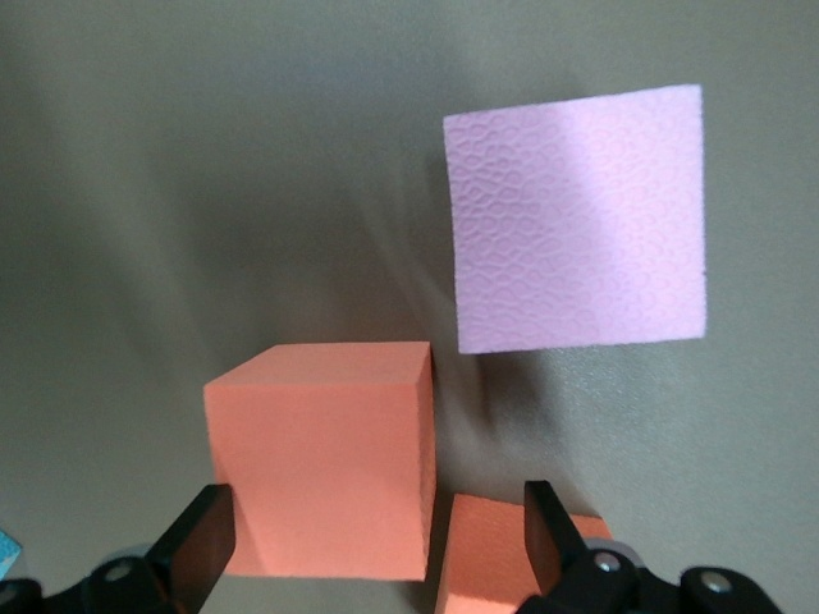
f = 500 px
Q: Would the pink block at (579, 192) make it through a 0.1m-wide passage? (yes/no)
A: Yes.
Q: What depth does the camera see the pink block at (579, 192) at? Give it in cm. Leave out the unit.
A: 11.6
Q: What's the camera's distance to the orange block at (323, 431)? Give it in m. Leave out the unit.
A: 0.132
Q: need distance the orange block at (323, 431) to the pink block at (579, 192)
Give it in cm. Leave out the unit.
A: 8.8
